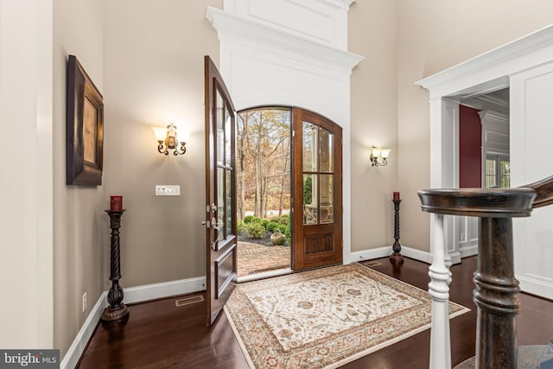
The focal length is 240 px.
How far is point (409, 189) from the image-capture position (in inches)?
164

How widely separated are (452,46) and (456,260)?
3.29 meters

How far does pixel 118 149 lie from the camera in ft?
8.32

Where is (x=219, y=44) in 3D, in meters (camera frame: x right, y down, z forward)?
(-0.71, -1.72, 2.98)

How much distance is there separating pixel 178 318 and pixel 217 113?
6.51ft

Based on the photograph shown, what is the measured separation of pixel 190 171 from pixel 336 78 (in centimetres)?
265

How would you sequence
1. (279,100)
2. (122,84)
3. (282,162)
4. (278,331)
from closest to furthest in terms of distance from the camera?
(278,331) → (122,84) → (279,100) → (282,162)

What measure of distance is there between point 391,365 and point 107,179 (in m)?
2.99

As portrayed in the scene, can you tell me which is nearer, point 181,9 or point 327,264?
point 181,9

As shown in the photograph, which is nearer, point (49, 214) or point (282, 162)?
point (49, 214)

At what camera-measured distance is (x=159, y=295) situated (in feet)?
8.75

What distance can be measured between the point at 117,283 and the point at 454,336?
9.93 feet

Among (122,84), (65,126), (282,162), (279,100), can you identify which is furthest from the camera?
(282,162)

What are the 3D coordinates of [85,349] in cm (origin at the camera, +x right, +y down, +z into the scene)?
(-145, 125, 184)

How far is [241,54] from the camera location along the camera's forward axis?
3.10m

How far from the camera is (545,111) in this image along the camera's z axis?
9.03ft

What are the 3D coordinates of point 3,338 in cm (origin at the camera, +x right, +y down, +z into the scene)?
(-128, 72, 114)

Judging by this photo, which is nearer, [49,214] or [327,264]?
[49,214]

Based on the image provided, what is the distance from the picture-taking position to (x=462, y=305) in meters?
2.48

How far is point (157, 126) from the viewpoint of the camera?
8.84 ft

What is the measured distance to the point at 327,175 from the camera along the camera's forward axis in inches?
147

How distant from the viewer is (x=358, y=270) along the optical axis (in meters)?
3.53

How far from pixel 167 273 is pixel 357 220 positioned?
287cm
